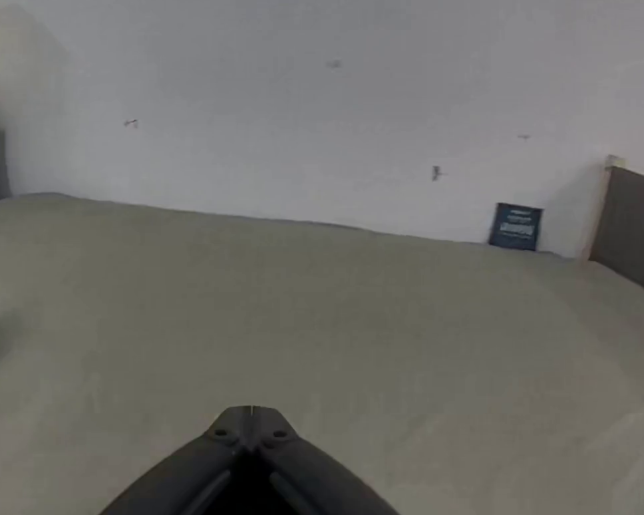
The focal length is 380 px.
Which object, pixel (155, 421) or pixel (155, 50), has more distance to the camera? Answer in a sentence.

Given pixel (155, 421) and pixel (155, 50), the farther one from the lens is pixel (155, 50).

Is pixel (61, 65) in excess of 200 cm from the lens? Reply YES or NO.

NO.

Which of these two is further from the camera: pixel (533, 297), pixel (163, 455)? Answer in a sentence.

Of pixel (533, 297) and pixel (163, 455), the one with the larger depth is pixel (533, 297).

Can you tell me which is farther away, pixel (279, 215) or pixel (267, 321)? Answer in a sentence.

In terms of distance to the camera, between pixel (279, 215) and pixel (267, 321) the larger belongs to pixel (279, 215).

Based on this photo, what's the distance between pixel (61, 65) and pixel (155, 421), in centimeters? Answer in a sentence.

Going straight from pixel (61, 65) to pixel (155, 421) covers 128.3 cm.

Measure the straight-line distance from pixel (533, 297) to pixel (155, 50). In centimeters, please. Answer in a sentence.

The Euclidean distance from pixel (533, 297) to pixel (155, 50) measures 124.3 cm.

